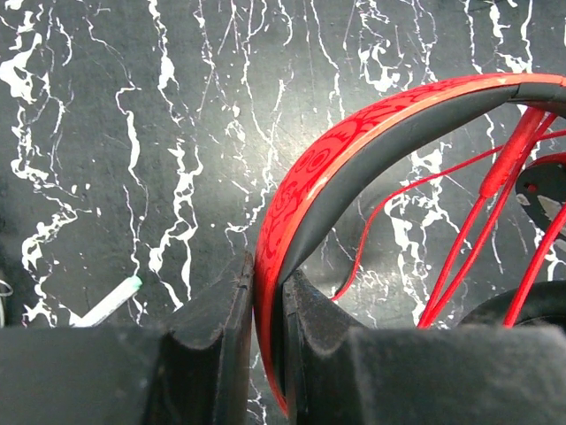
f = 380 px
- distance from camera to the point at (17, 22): 31.4 centimetres
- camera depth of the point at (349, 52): 34.2 centimetres
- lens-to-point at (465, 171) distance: 35.4 centimetres
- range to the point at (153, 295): 33.0 centimetres
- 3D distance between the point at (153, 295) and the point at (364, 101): 25.4 centimetres
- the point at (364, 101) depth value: 34.4 centimetres
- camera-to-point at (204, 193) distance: 33.3 centimetres
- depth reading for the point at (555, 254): 36.4 centimetres
